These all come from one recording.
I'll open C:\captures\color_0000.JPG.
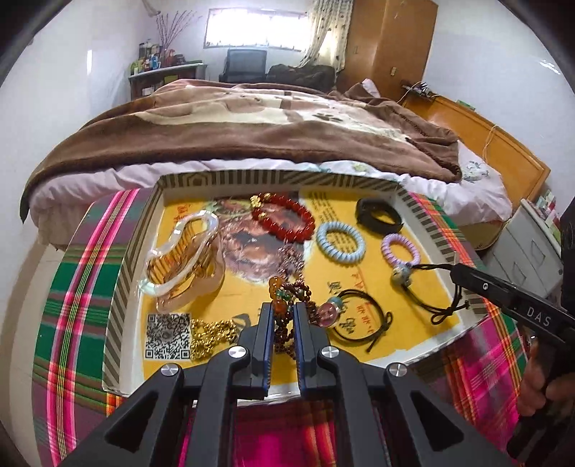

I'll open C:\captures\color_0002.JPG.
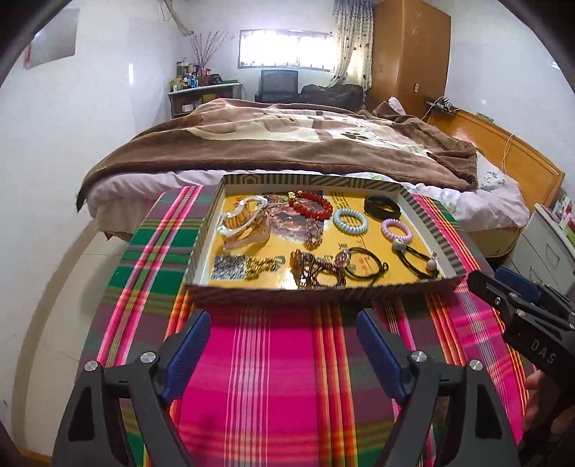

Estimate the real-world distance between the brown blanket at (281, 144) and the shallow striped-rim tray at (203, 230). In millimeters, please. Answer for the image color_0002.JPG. About 578 millimeters
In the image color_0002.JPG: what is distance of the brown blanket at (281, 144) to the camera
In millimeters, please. About 703 millimeters
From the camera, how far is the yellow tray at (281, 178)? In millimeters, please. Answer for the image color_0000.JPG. About 259 millimeters
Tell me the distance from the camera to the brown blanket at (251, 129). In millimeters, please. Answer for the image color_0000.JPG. About 553 millimeters
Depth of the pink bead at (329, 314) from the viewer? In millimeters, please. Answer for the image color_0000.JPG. About 157 millimeters
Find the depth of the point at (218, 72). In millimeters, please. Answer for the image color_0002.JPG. About 1856 millimeters
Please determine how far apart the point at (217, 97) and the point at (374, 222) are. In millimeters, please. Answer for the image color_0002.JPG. About 2408 millimeters
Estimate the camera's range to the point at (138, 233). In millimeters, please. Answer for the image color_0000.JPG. About 164 millimeters
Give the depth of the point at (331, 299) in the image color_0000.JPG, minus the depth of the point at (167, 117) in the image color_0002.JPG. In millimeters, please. -1601 millimeters
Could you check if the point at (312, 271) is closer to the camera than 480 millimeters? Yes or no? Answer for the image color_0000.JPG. Yes
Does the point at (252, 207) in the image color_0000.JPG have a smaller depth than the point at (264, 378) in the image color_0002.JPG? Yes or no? No
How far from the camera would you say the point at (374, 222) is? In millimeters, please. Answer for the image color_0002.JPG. About 319 millimeters
